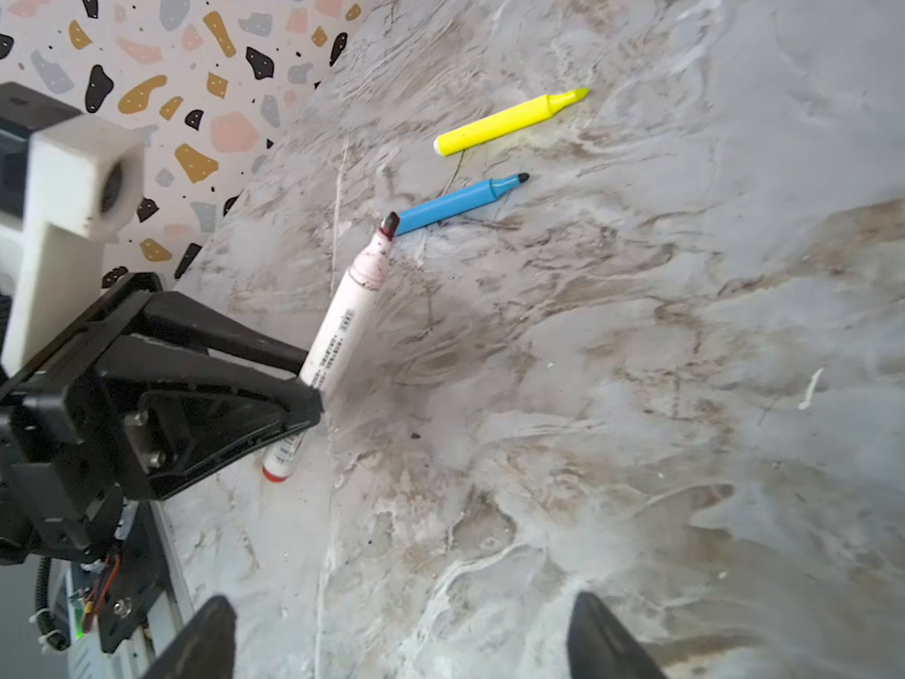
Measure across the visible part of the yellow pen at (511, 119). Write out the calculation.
True size ≈ 11.8 cm
Edge pixels: (436, 149), (588, 90)
Size in the image = sqrt((588 - 436)^2 + (149 - 90)^2) = 163 px
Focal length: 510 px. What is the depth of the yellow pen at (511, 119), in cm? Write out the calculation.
Distance = focal length * true size / size in the image = 510 * 11.8 / 163 = 36.9 cm
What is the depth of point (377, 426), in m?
0.333
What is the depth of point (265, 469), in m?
0.379
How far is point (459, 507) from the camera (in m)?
0.271
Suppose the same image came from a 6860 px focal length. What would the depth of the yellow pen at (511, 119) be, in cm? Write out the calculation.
Distance = focal length * true size / size in the image = 6860 * 11.8 / 163 = 496.6 cm
